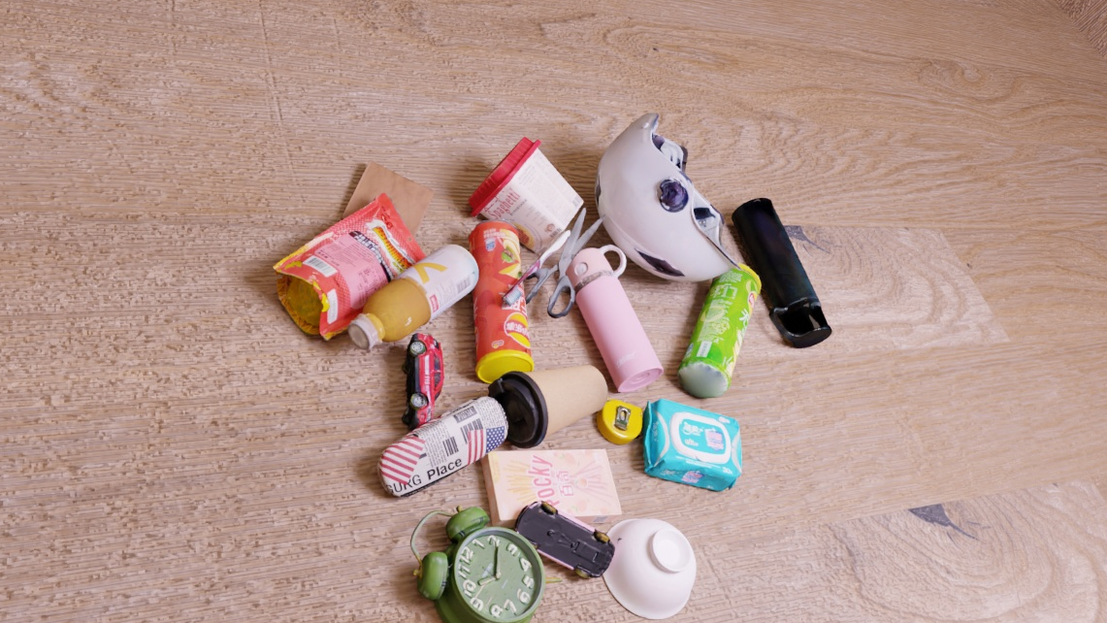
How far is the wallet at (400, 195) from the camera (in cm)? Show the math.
Edges: (355, 187), (423, 218)
Real span across the line of sight ≈ 10.0 cm
Span in the image = √((423 − 355)² + (218 − 187)²) = 75 px
Focal length ≈ 890 px
Depth = focal length × real span ÷ span in the image = 890 × 10.0 ÷ 75 = 118.7 cm
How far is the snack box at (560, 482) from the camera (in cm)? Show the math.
Edges: (486, 490), (616, 488)
Real span across the line of sight ≈ 15.2 cm
Span in the image = √((616 − 486)² + (490 − 488)²) = 130 px
Depth = focal length × real span ÷ span in the image = 890 × 15.2 ÷ 130 = 104.1 cm
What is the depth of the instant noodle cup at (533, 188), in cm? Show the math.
Edges: (540, 142), (472, 215)
Real span across the line of sight ≈ 14.0 cm
Span in the image = √((540 − 472)² + (215 − 142)²) = 100 px
Depth = focal length × real span ÷ span in the image = 890 × 14.0 ÷ 100 = 124.6 cm
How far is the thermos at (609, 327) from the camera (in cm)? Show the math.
Edges: (588, 248), (636, 390)
Real span across the line of sight ≈ 20.2 cm
Span in the image = √((636 − 588)² + (390 − 248)²) = 150 px
Depth = focal length × real span ÷ span in the image = 890 × 20.2 ÷ 150 = 119.9 cm
